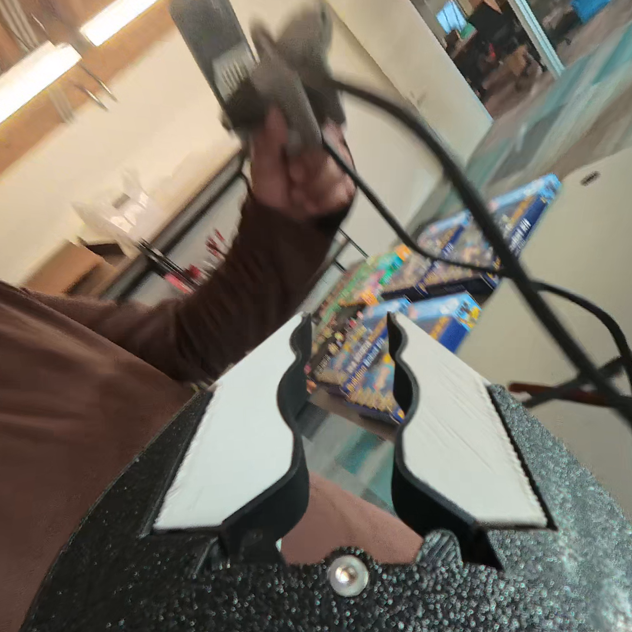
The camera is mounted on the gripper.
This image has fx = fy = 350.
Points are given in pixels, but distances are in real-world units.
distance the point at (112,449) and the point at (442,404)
As the crow flies, the point at (112,449) to the point at (442,404) is 11.8 in.
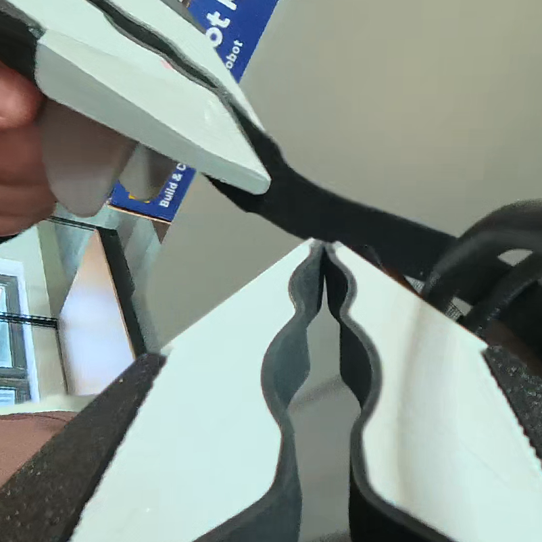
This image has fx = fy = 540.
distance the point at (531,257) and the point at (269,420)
As the crow flies, the point at (531,257) to the point at (269,420) is 4.1 in.
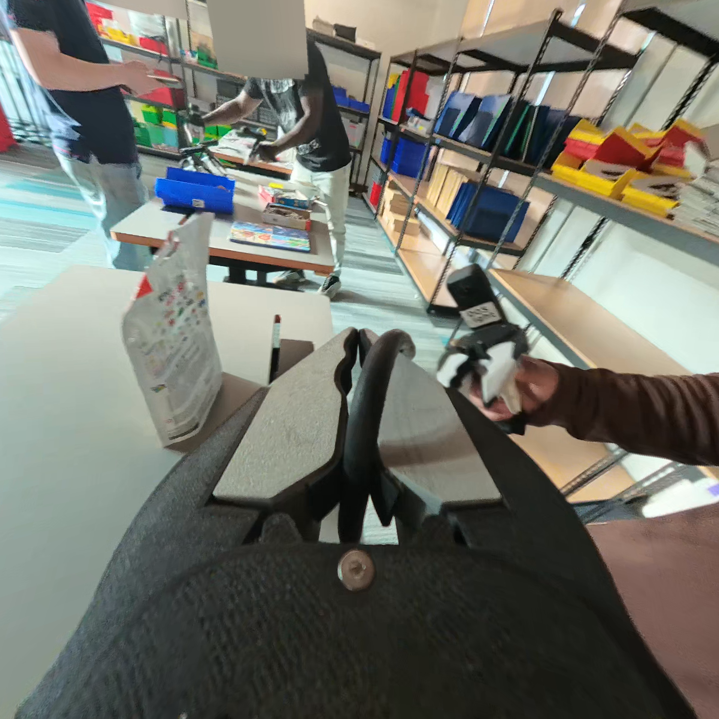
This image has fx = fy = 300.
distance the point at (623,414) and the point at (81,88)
As the crow flies, the point at (623,414) to the point at (81,88) is 67.3 in.
